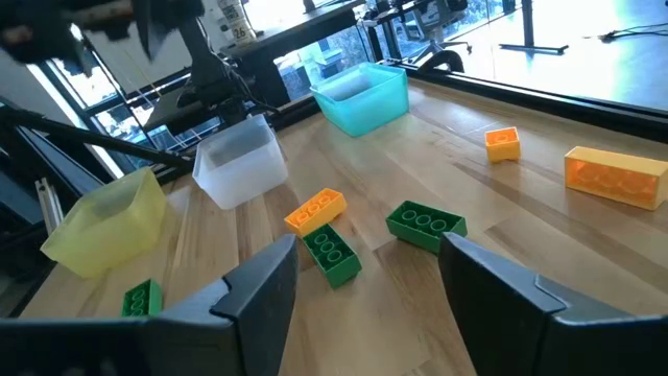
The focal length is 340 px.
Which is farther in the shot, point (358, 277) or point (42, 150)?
point (42, 150)

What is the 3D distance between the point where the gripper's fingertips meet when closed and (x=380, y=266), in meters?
0.20

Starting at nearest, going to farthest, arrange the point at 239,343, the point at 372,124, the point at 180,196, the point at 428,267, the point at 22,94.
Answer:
the point at 239,343
the point at 428,267
the point at 372,124
the point at 180,196
the point at 22,94

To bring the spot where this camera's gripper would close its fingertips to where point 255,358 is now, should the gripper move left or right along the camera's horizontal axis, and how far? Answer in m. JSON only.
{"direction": "left", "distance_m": 0.028}

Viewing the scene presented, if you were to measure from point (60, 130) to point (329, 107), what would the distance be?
0.49m

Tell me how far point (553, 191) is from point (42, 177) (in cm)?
81.4

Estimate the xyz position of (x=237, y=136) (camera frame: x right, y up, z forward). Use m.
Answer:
(-0.190, 0.099, 0.628)

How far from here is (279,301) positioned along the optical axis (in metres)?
0.08

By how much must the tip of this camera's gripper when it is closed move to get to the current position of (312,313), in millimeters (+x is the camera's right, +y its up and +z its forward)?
(-33, -85, 173)

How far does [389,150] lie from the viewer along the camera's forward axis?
1.549 feet

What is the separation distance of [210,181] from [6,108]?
0.42 meters

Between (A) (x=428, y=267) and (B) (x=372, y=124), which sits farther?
(B) (x=372, y=124)

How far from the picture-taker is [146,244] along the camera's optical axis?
0.48 m

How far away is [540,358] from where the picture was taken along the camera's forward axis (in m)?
0.06

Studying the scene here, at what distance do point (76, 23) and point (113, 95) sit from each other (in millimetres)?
3664

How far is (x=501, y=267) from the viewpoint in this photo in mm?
78

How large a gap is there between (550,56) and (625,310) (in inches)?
134.64

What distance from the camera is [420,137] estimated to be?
0.48m

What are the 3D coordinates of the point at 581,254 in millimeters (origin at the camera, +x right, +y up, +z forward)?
(174, -47, 241)

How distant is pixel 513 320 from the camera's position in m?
0.07

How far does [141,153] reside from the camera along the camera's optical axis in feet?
2.16

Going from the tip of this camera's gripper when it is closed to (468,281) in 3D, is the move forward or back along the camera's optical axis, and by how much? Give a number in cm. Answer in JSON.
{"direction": "back", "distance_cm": 2.4}

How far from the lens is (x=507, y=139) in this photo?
35.4 cm

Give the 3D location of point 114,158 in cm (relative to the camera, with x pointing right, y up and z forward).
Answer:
(-215.2, 29.7, 319.5)

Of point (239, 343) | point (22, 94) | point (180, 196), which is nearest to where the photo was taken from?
point (239, 343)

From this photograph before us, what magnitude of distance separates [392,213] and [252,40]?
1.01 metres
